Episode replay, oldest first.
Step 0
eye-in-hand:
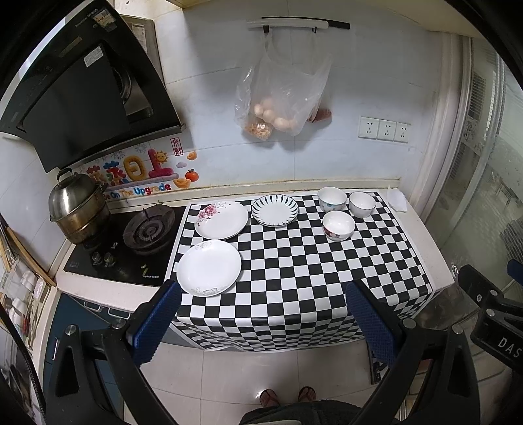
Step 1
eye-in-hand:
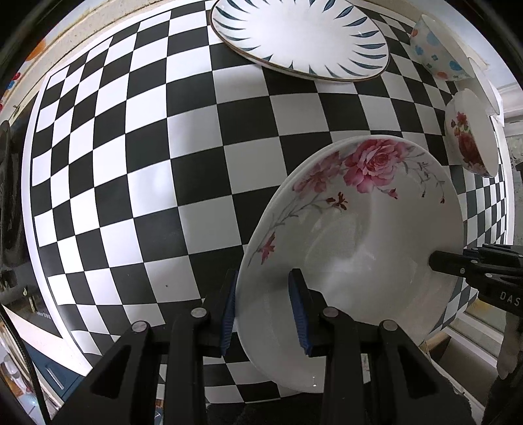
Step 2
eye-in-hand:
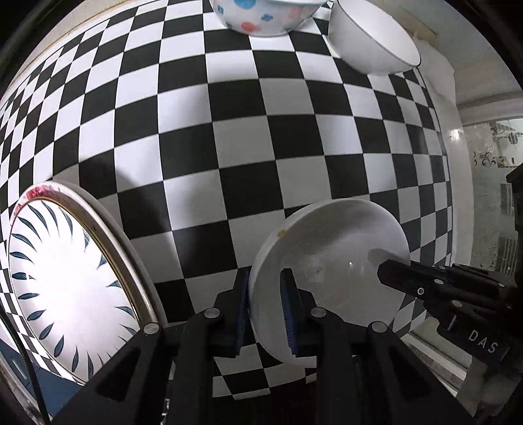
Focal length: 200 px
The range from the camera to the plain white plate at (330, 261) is 148 mm.
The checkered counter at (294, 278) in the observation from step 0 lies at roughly 559 mm from the camera.
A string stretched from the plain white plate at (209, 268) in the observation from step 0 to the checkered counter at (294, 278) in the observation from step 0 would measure 262 mm.
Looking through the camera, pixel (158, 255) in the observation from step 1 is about 146 mm away.
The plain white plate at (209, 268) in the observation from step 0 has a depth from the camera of 601 mm.
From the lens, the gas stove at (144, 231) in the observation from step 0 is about 717 mm away.
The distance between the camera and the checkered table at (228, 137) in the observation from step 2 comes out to 140 mm.
